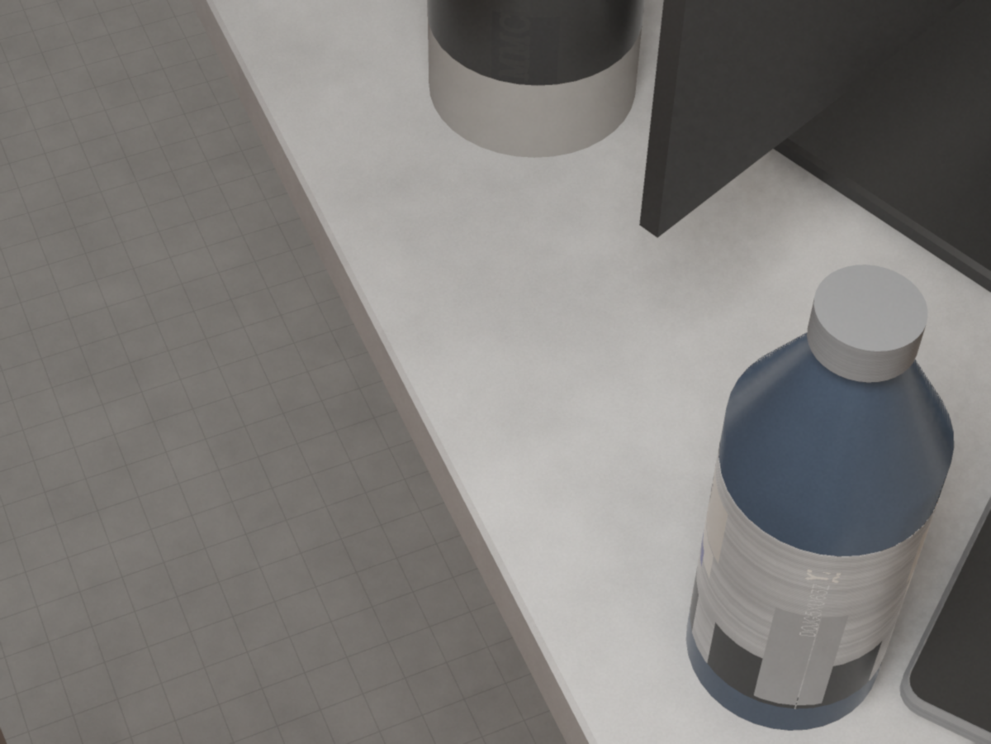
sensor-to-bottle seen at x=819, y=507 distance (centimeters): 52.0
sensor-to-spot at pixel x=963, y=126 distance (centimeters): 77.7
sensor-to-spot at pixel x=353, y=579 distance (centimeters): 151.1
